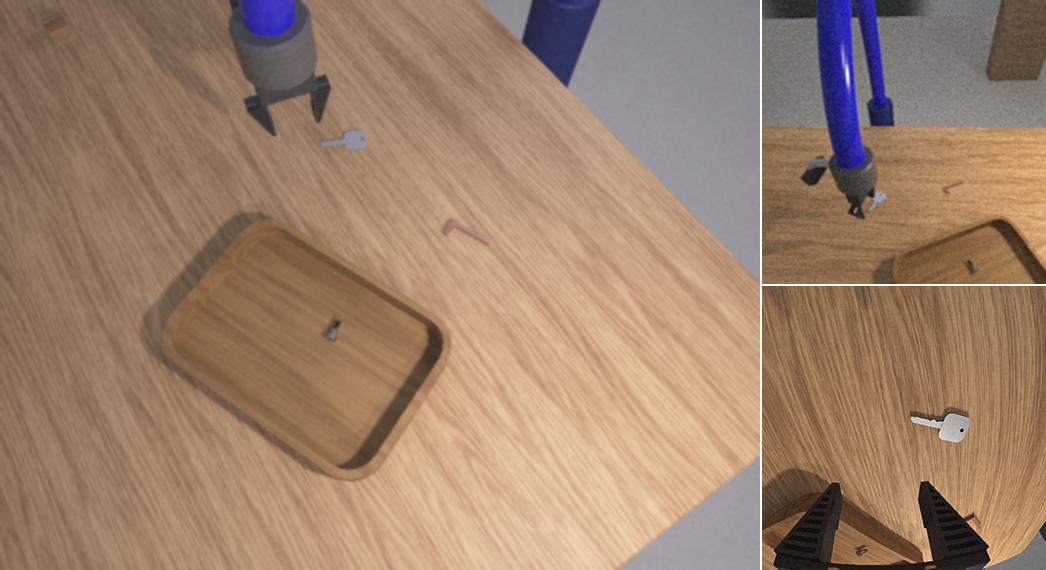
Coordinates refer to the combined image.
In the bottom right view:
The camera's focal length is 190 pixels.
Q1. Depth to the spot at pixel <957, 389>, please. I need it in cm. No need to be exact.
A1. Around 15 cm.

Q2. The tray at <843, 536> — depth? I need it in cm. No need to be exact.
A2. Around 23 cm.

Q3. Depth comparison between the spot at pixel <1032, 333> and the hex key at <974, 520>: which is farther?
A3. The hex key at <974, 520>.

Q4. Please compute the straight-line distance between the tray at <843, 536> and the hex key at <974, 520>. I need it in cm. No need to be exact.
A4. Around 20 cm.

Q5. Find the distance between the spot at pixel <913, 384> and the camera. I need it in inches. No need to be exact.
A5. Around 6 in.

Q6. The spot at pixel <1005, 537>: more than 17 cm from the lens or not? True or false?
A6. True.

